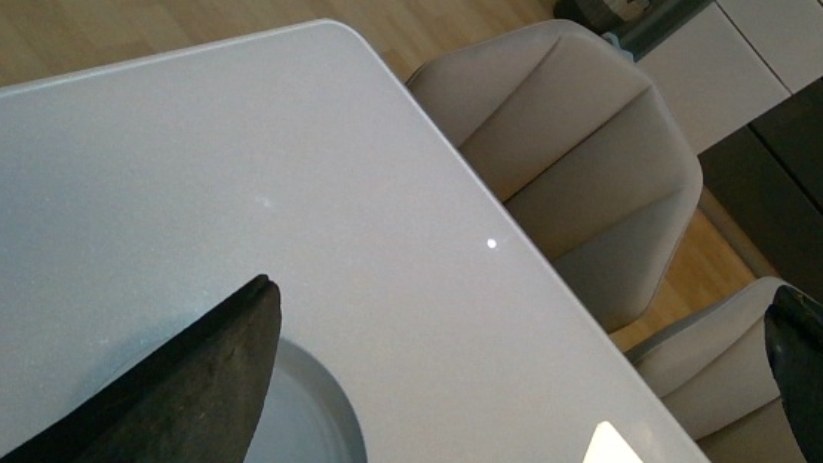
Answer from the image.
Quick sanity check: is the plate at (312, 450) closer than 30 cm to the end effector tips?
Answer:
nope
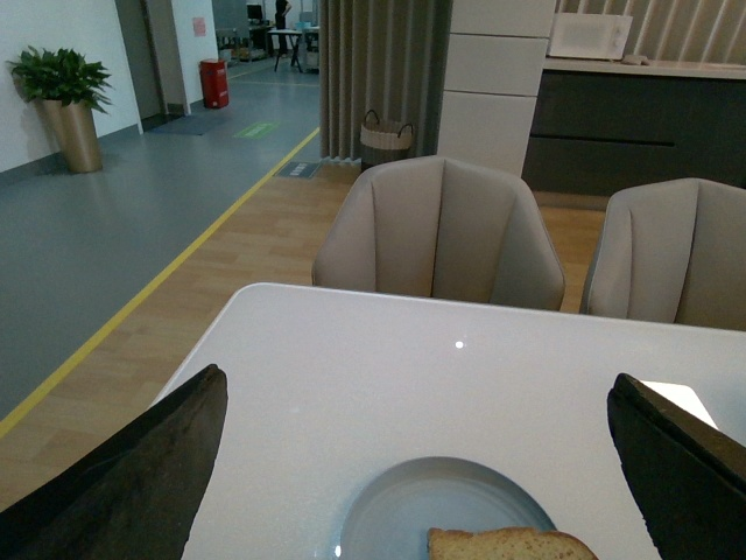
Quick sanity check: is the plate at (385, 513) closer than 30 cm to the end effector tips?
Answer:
nope
